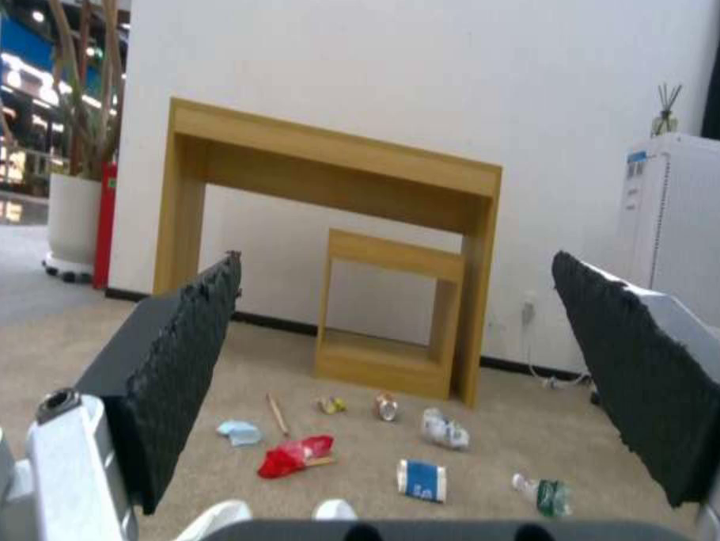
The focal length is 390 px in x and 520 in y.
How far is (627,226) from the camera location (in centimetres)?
177.7

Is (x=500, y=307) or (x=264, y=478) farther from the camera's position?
(x=500, y=307)

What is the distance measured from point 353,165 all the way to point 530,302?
131.6cm

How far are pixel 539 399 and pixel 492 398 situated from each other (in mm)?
286

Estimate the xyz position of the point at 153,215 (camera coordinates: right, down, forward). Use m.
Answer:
(-1.124, -0.224, 2.079)

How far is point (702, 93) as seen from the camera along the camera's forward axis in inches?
84.64

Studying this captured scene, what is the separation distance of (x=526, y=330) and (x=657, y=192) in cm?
84.8

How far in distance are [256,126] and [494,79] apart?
1.360 metres

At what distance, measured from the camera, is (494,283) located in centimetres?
218.3

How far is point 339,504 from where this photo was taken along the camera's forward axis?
81.5cm

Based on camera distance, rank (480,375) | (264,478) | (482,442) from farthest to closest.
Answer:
(480,375) > (482,442) > (264,478)

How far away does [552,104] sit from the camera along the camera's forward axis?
83.26 inches

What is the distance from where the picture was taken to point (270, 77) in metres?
2.054

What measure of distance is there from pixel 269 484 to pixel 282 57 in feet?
5.600

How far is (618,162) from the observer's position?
215.6 centimetres

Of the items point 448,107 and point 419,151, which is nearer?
point 419,151

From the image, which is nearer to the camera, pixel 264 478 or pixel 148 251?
pixel 264 478

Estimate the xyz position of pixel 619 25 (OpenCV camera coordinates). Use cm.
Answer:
(148.1, -104.5, 209.8)

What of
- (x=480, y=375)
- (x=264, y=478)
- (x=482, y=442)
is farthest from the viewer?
(x=480, y=375)

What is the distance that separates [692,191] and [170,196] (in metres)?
2.176

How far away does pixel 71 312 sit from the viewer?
176.7cm

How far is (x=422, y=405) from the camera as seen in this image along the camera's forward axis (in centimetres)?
150.2

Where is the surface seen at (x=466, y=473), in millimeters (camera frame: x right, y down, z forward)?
(309, 441, 1088)
